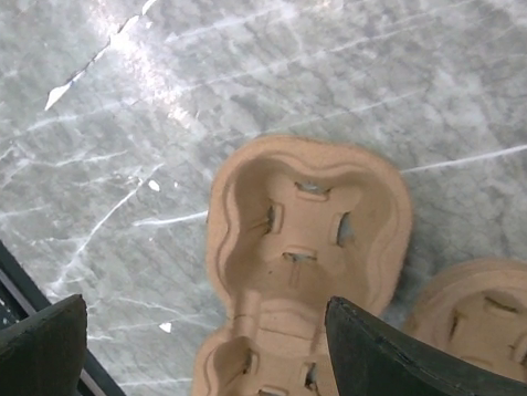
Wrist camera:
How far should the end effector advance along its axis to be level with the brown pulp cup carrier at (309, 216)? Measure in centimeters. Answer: about 11 centimeters
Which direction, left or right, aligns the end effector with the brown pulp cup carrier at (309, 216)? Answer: right
